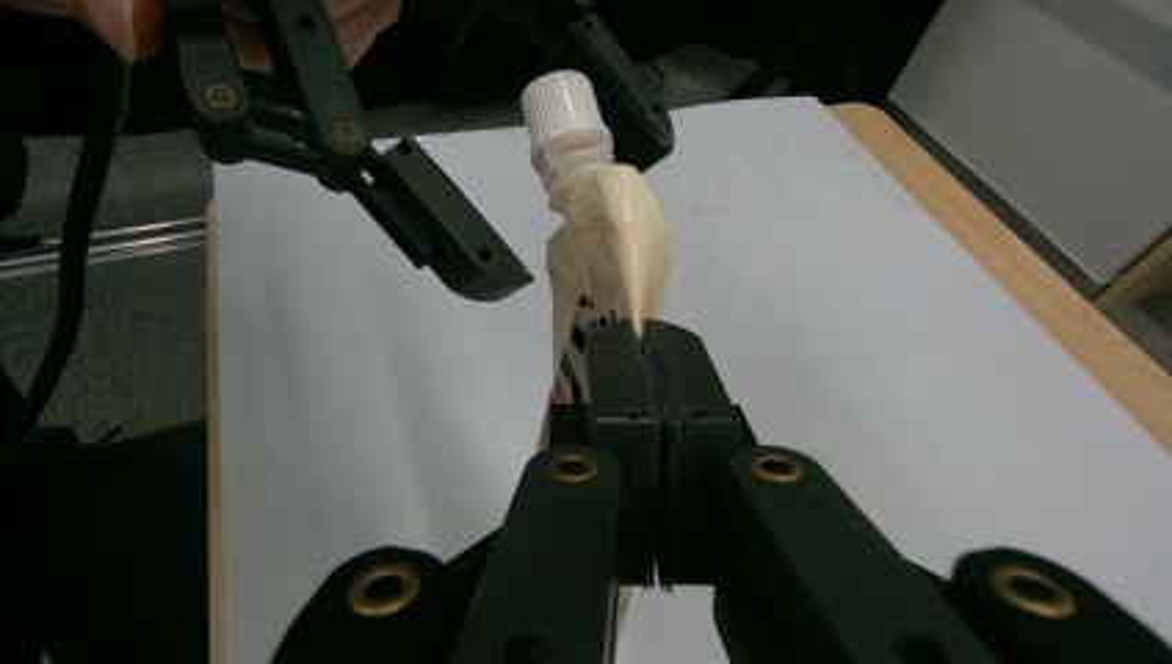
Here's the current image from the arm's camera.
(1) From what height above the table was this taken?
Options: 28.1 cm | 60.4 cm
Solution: 28.1 cm
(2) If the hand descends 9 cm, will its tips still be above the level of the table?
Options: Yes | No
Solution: Yes
